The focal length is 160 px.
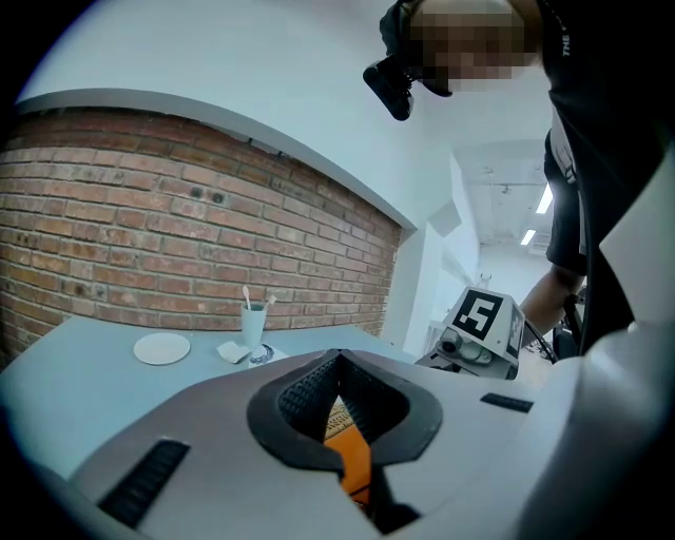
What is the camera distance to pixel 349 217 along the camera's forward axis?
77.9 centimetres

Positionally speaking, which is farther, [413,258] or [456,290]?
[456,290]

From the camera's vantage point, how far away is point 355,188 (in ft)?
2.190

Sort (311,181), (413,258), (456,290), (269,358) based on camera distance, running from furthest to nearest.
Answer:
(456,290) → (413,258) → (311,181) → (269,358)

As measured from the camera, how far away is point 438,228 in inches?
41.81

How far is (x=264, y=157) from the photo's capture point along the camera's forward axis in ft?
1.576

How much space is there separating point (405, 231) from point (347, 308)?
67.5 centimetres

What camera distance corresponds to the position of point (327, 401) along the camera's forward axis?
85mm

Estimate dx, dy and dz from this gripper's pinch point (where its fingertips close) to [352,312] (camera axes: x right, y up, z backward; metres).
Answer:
(0.077, -0.178, -0.768)

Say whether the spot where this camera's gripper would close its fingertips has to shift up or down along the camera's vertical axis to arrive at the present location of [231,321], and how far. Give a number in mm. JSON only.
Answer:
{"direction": "down", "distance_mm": 121}

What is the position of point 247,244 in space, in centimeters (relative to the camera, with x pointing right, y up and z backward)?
(-30.9, 9.4, -50.0)

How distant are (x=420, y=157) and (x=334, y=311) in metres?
1.210

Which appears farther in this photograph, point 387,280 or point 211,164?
point 387,280

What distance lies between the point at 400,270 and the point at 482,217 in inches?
156.63

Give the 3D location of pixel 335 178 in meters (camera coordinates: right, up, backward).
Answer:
(-0.007, 0.392, -0.617)

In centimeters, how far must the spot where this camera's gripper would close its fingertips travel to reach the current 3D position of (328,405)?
4.4

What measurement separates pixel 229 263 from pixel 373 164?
2.387ft

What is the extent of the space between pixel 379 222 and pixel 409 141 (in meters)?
0.616

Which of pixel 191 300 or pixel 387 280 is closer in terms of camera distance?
pixel 191 300

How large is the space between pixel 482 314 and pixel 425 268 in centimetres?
96.9

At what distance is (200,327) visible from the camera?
0.422m

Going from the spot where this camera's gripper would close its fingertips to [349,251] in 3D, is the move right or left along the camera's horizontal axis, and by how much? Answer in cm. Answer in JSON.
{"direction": "right", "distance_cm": 5.3}

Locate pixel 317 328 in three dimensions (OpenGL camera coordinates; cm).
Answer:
(-9.2, -26.8, -72.4)

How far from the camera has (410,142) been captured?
2.784ft

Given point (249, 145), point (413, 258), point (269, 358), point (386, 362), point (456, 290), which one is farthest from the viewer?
point (456, 290)

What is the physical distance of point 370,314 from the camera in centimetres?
99.2

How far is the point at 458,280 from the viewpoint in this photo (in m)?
2.732
